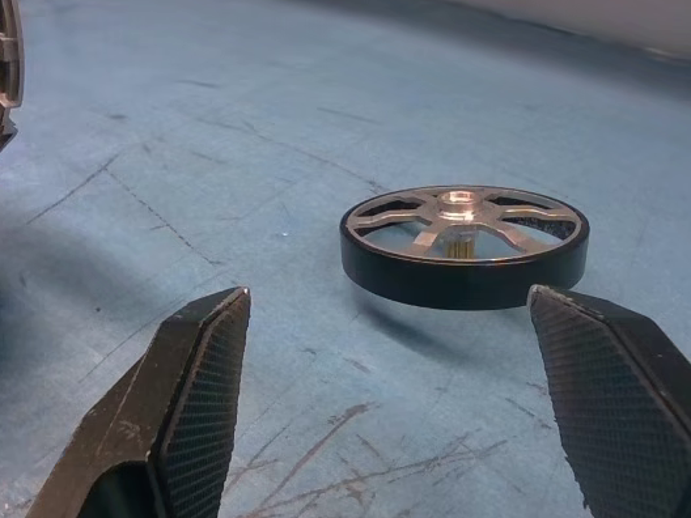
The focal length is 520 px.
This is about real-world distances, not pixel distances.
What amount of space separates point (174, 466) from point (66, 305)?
5.27 inches

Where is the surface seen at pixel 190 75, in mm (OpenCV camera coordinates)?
(-105, -124, 343)

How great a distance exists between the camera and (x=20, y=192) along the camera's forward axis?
0.727 feet

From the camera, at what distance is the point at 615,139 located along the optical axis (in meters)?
0.318

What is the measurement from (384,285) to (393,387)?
3.2 centimetres

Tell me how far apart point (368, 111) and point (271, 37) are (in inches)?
6.36

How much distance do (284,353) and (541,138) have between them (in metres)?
0.224

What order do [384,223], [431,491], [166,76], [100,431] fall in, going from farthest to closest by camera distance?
[166,76] → [384,223] → [431,491] → [100,431]

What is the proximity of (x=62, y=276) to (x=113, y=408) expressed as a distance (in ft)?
0.463

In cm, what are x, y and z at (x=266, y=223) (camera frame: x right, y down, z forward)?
(-3.4, -1.5, 22.0)

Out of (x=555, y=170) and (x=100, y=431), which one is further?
(x=555, y=170)

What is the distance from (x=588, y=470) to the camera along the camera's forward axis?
83 millimetres

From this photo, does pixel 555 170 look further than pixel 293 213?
Yes

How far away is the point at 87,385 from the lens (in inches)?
5.89

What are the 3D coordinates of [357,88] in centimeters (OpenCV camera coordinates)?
(0.8, -11.5, 34.7)

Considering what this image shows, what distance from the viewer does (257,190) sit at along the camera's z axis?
0.783 feet

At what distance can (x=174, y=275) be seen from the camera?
0.190m

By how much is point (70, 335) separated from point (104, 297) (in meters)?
0.019

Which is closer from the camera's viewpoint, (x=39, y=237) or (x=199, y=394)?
(x=199, y=394)

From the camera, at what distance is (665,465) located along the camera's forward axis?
65mm

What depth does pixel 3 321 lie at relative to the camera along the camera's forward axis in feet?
0.544

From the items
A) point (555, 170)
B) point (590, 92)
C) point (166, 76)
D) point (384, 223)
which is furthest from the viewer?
point (590, 92)

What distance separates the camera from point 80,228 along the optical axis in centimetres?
20.7
